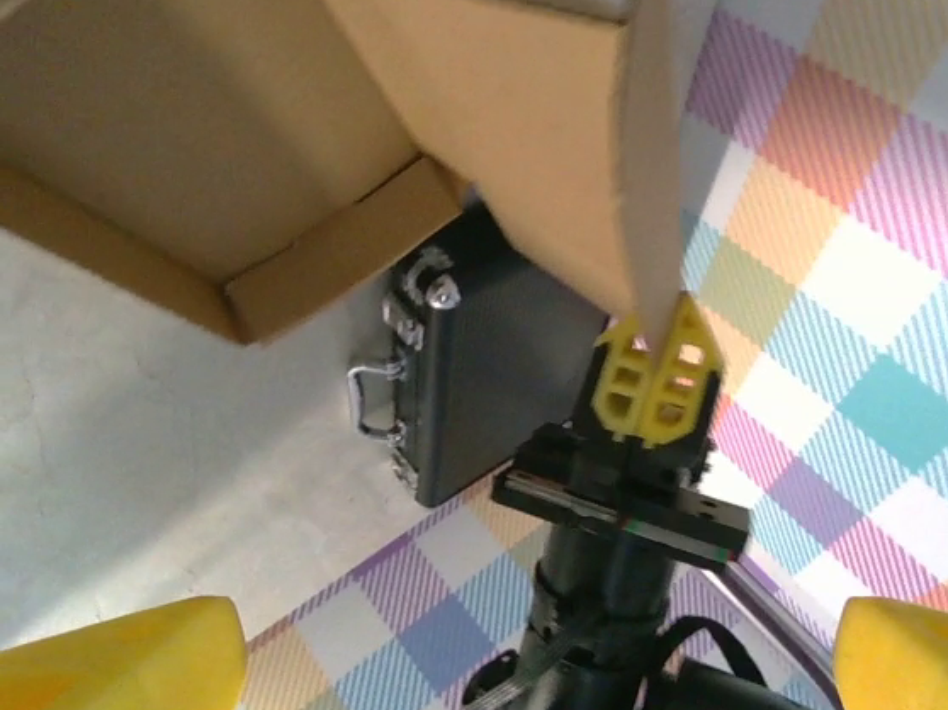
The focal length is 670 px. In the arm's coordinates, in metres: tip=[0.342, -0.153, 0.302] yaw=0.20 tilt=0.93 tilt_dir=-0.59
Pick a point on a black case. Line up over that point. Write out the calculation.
Black case: at (493, 337)
Where the gripper would land: left of the picture
Error right in the picture ≈ 0.150 m
Error up in the picture ≈ -0.312 m
Picture right, in the arm's axes = (cos(yaw), sin(yaw)) = (cos(0.20), sin(0.20)) = (0.980, 0.199)
Picture up, in the arm's axes = (-sin(yaw), cos(yaw)) = (-0.199, 0.980)
Move = error right × picture right + error up × picture up = 0.150 × (0.980, 0.199) + (-0.312) × (-0.199, 0.980) = (0.209, -0.276) m
Goal = tip + move = (0.342, -0.153) + (0.209, -0.276) = (0.551, -0.429) m
Distance to move = √(0.209² + (-0.276)²) = 0.346 m
Lined up already (within 0.02 m)? 0.346 ≥ 0.02, so no
